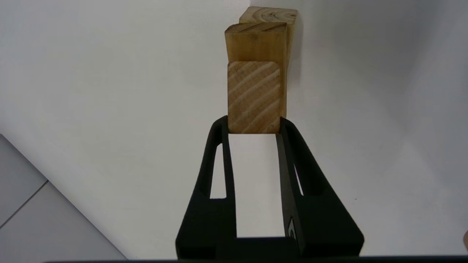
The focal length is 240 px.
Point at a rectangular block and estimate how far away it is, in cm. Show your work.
Location: (254, 79)
Edge pixels: (255, 61), (255, 133)
Span in pixels = 133 - 61 = 72 px
Real span ≈ 3.2 cm
Depth = focal length · real span / span in pixels = 240 · 3.2 / 72 = 10.7 cm
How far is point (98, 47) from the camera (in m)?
0.19
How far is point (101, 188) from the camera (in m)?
0.36
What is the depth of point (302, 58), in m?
0.16
